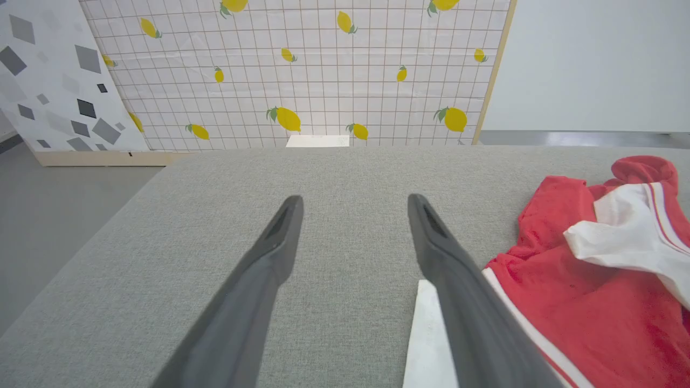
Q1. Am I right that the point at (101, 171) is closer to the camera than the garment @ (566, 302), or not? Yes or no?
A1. no

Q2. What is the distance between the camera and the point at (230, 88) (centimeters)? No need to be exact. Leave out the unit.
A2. 89

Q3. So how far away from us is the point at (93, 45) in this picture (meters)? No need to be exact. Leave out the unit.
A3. 0.81

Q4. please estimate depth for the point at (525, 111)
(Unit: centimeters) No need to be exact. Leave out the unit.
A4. 111

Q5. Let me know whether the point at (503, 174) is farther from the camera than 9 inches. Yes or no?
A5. yes

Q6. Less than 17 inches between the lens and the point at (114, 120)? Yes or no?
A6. no

